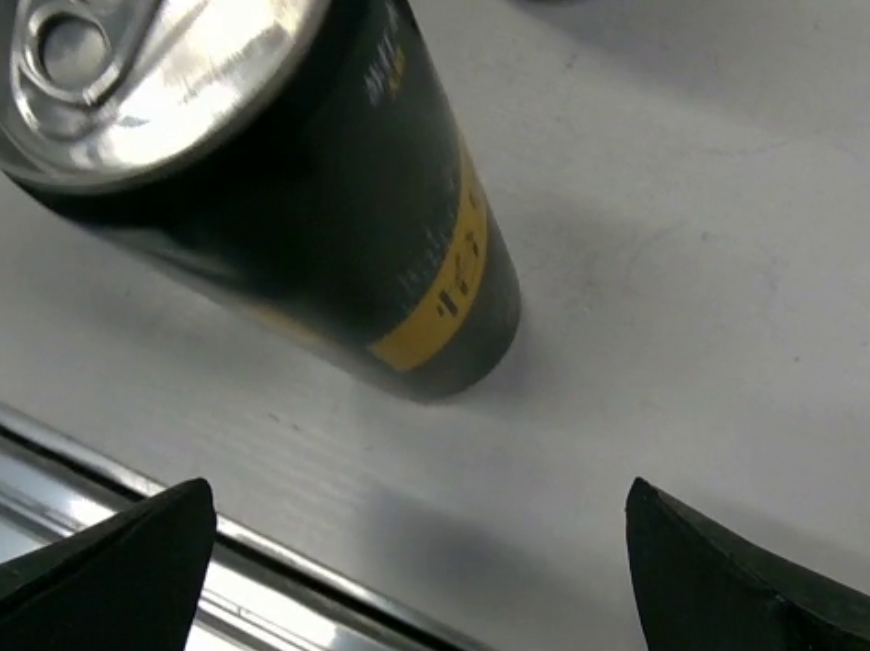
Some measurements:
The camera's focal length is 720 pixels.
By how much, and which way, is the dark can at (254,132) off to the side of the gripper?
15 mm left.
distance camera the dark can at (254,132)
Roughly 78 mm.
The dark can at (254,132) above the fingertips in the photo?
Yes.
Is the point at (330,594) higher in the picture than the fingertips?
No.
